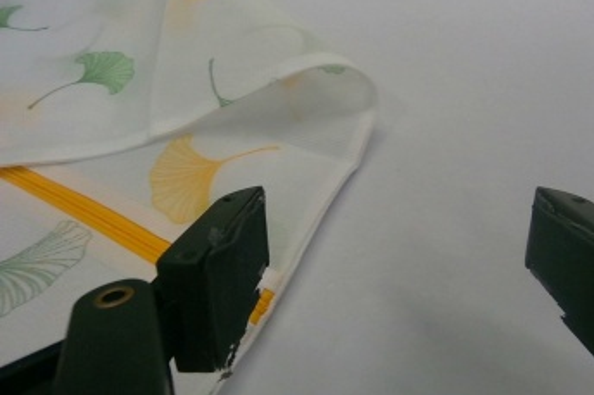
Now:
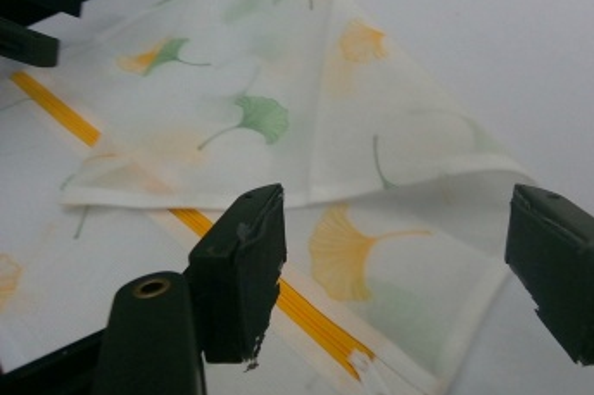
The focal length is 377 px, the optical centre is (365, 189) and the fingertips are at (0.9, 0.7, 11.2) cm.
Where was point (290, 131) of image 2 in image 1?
[135, 78]
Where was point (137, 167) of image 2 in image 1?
out of view
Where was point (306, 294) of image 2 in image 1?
[145, 223]
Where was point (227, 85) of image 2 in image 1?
[66, 45]
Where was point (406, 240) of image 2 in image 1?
[252, 157]
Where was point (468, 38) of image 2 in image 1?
out of view
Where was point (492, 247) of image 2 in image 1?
[341, 151]
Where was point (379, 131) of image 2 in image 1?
[214, 55]
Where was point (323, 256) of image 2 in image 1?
[165, 185]
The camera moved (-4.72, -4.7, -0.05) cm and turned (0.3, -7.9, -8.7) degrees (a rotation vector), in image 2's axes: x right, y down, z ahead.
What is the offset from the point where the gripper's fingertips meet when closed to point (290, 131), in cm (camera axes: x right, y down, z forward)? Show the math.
Same point in image 1: (135, 78)
Lens distortion: small
With the camera's turn undone = (135, 78) rotated by (-0.3, 7.9, 8.7) degrees = (219, 60)
Disparity in x = 219 - 290 = -71 px
Pixels from centre = 219 - 365 = -146 px
Depth = (focal length × move right - pixels from centre × move ahead) / disparity = (377 × (-4.72) - (-146) × (-0.05)) / (-71) = (-1779.44 - 7.3) / (-71) = -1786.74 / (-71) = 25.2 cm
Right of the camera = (x - centre x) × depth / focal length = (290 - 365) × 25.2 / 377 = -5.0 cm
Down from the camera = (y - centre y) × depth / focal length = (131 - 189) × 25.2 / 377 = -3.9 cm
Offset = (right, down, depth) - fingertips = (-5.0, -3.9, 25.2) - (0.9, 0.7, 11.2) = (-5.9, -4.6, 14.0) cm
Would the fingertips close on that exact spot? no
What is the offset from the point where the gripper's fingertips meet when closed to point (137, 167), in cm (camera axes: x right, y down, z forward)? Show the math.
Same point in image 1: out of view, so can't triangulate
Estimated depth ≈ 24.0 cm
Right of the camera = (x - centre x) × depth / focal length = (137 - 365) × 24.0 / 377 = -14.5 cm
Down from the camera = (y - centre y) × depth / focal length = (167 - 189) × 24.0 / 377 = -1.4 cm
Offset = (right, down, depth) - fingertips = (-14.5, -1.4, 24.0) - (0.9, 0.7, 11.2) = (-15.4, -2.1, 12.8) cm
Would the fingertips close on that exact spot? no
